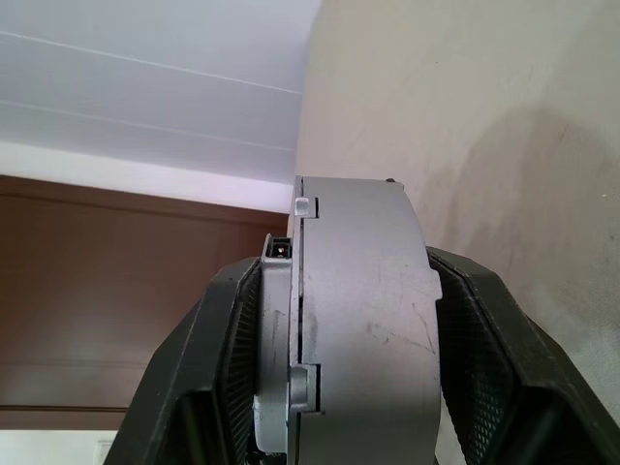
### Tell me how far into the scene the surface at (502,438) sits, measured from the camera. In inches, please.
2.4 inches

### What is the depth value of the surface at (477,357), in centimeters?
6.7 centimeters

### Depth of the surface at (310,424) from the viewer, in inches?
2.7 inches

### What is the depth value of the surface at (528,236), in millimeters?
148 millimeters

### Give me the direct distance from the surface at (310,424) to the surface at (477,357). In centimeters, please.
3.2 centimeters

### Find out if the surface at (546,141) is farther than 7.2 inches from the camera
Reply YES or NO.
NO

